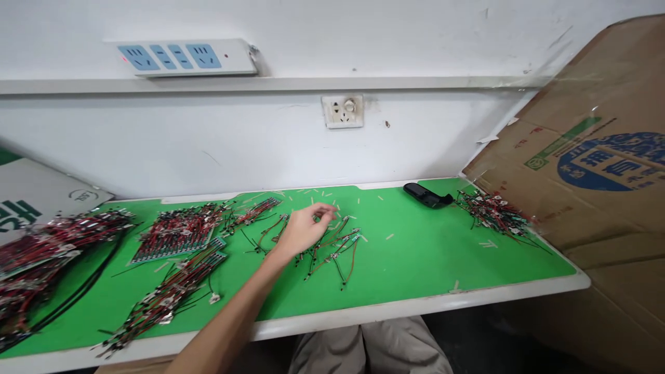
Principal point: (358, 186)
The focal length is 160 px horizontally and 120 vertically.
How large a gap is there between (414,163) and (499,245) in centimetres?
33.7

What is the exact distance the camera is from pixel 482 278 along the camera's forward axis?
0.29 meters

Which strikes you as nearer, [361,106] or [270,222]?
[361,106]

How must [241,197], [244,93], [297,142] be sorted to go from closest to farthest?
1. [244,93]
2. [297,142]
3. [241,197]

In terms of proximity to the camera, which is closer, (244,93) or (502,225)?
(244,93)

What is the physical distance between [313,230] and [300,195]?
8.93 inches

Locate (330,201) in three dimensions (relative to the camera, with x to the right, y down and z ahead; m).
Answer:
(-0.079, 0.057, 0.462)

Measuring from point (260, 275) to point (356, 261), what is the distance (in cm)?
16.3

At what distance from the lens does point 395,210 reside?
1.400ft

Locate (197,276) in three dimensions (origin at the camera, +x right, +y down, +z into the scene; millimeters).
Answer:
(-286, 213, 291)

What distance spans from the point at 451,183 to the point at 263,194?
1.898ft

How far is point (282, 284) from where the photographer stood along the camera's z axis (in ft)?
0.94

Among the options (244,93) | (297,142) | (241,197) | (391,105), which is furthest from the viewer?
(241,197)

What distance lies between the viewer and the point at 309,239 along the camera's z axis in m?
0.27

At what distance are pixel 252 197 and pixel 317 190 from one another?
18.4 centimetres

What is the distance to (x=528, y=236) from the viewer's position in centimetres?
36.5

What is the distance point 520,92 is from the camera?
0.37 meters

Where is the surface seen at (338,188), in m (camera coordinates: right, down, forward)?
(-0.062, 0.013, 0.503)

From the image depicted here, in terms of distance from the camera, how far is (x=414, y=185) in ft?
1.57

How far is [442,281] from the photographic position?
29.4cm

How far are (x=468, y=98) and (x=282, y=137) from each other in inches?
17.40

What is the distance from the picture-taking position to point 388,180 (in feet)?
1.84

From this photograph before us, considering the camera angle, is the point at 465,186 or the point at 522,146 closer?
the point at 522,146
